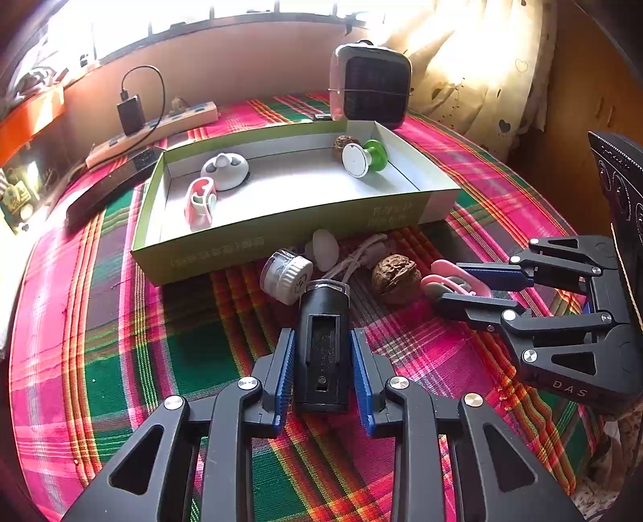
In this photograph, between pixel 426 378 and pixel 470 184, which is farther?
pixel 470 184

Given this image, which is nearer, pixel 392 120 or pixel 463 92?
pixel 392 120

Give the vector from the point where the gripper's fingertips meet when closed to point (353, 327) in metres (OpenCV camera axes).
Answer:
(0.018, -0.005, 0.004)

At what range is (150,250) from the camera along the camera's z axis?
11.4 centimetres

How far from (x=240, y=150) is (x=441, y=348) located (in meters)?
0.247

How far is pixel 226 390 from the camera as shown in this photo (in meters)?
0.073

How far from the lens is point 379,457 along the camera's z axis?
0.303ft

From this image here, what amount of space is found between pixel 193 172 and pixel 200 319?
0.171 m

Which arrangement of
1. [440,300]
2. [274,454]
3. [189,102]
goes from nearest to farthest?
[274,454]
[440,300]
[189,102]

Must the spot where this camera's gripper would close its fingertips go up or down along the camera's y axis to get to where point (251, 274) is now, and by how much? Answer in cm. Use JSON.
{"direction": "up", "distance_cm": 3.4}

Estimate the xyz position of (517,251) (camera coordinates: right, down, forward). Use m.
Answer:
(0.192, -0.021, 0.187)

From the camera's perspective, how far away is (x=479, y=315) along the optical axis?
0.115m

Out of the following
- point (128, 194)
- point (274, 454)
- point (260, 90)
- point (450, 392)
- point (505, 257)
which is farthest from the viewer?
point (260, 90)

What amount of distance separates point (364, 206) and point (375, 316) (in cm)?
6.7

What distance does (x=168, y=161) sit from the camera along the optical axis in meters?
0.196

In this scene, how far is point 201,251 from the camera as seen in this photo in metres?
0.131

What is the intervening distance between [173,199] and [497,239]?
1.009 feet

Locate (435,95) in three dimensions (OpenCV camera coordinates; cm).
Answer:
(30.9, -48.0, 49.1)

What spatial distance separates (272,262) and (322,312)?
3.7cm

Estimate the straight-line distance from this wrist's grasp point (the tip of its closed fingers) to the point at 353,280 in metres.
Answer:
0.043

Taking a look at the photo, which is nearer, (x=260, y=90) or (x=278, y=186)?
(x=278, y=186)

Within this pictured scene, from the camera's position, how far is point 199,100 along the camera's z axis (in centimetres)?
39.1

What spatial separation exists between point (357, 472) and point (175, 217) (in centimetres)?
21.6

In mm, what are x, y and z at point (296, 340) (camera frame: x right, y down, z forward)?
(-12, 31, 110)

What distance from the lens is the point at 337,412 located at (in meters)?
0.092

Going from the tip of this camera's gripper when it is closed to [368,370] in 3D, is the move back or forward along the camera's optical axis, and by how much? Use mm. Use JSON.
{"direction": "back", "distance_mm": 45}

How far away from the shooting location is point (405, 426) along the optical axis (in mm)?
58
